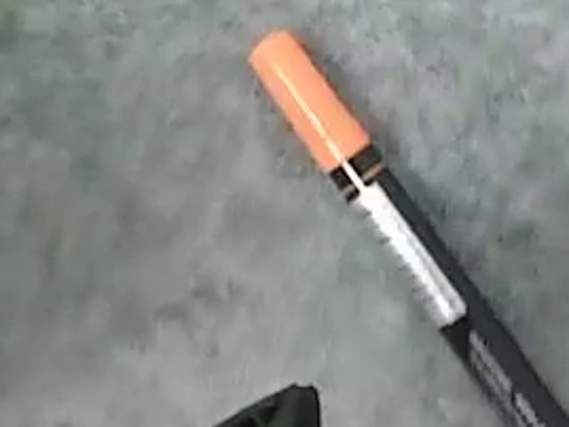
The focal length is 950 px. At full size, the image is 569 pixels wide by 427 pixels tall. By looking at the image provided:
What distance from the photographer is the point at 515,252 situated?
0.182 metres

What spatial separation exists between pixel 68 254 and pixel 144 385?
0.092 feet

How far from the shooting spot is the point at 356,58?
0.183 m

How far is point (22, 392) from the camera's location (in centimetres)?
18.2

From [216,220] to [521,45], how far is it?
6.8 centimetres

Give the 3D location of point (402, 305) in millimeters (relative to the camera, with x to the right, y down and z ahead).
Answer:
(23, 18, 182)

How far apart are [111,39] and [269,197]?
0.041 metres

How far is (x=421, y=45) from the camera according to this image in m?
0.183

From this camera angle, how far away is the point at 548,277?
0.597ft

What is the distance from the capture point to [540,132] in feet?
0.599

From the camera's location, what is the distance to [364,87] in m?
0.183

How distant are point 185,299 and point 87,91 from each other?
1.66 inches

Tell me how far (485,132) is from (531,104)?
11 millimetres

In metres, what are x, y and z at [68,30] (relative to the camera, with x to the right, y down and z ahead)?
(-0.039, -0.033, 0.184)

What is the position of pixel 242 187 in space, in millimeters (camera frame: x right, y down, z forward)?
(-8, -5, 183)

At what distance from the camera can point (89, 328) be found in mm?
182

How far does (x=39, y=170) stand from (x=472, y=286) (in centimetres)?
8.3

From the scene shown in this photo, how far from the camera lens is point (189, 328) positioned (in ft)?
0.598
